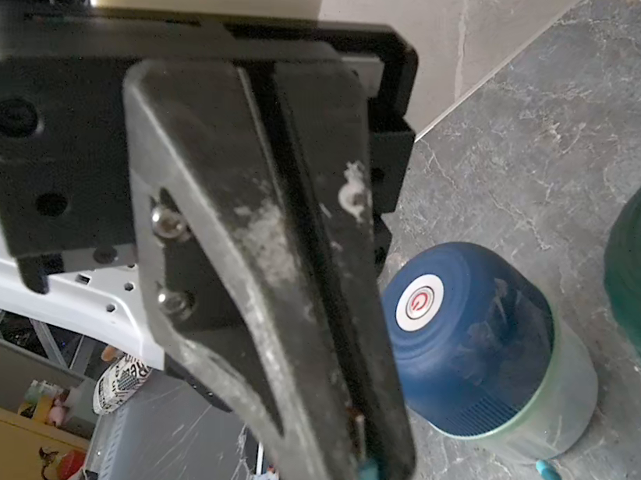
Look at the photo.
If someone looks at this photo as it is, which side, left or right, should they search for the dark blue grinder?
(A) right (B) left

A

Which way should I slide the picture under the crop box to centre the dark blue grinder, right or left?
(A) right (B) left

B

